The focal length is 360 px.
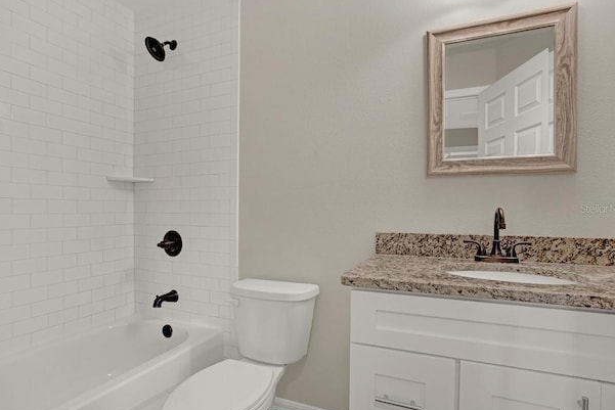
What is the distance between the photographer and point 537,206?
1477 millimetres

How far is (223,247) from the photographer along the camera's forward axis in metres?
2.09

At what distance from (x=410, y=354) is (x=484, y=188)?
2.71 ft

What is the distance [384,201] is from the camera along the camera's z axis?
67.4 inches

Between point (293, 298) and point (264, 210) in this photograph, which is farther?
point (264, 210)

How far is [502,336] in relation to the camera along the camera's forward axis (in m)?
1.00

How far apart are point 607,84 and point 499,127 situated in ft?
1.26

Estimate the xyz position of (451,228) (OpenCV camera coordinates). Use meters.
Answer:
(0.64, 0.11, 1.60)

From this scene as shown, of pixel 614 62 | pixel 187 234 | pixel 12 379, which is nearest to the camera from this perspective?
pixel 614 62

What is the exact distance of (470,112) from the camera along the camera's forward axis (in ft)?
5.15

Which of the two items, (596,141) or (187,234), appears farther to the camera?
(187,234)

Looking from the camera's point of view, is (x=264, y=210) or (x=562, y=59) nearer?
(x=562, y=59)

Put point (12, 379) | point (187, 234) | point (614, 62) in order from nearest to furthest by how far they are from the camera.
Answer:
1. point (614, 62)
2. point (12, 379)
3. point (187, 234)

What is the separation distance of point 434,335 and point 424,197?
727 millimetres

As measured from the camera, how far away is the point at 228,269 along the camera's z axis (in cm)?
207

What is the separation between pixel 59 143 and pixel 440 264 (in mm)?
2056

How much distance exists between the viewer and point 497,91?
1.53m

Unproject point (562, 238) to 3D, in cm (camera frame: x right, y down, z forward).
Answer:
(102, 13, 143)

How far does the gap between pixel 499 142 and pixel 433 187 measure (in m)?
0.32

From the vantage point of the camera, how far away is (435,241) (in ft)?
5.25

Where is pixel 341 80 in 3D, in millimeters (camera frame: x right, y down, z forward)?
(170, -629, 1803)

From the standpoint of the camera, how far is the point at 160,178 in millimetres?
2289

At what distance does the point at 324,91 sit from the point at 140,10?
4.85 feet
